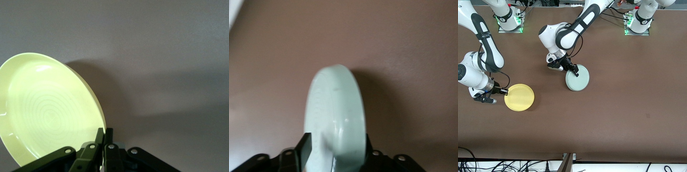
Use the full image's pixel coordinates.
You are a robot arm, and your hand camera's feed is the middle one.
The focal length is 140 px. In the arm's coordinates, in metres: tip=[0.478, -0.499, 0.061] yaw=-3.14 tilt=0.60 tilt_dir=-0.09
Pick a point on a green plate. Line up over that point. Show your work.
Green plate: at (336, 107)
Where the gripper would land: (335, 140)
Gap right in the picture ≈ 0.023 m
Gap up in the picture ≈ 0.045 m
Picture right, in the arm's axes = (cos(yaw), sin(yaw)) = (cos(-3.14), sin(-3.14)) = (-1.000, -0.002)
Picture up, in the arm's axes = (-sin(yaw), cos(yaw)) = (0.002, -1.000)
Move = gap right * picture right + gap up * picture up = 0.023 * (-1.000, -0.002) + 0.045 * (0.002, -1.000) = (-0.023, -0.045) m
New position = tip + move = (0.478, -0.499) + (-0.023, -0.045) = (0.455, -0.544) m
Distance to move = sqrt((-0.023)^2 + (-0.045)^2) = 0.051 m
Lined up to begin with (within 0.02 m)? 0.051 >= 0.02, so no
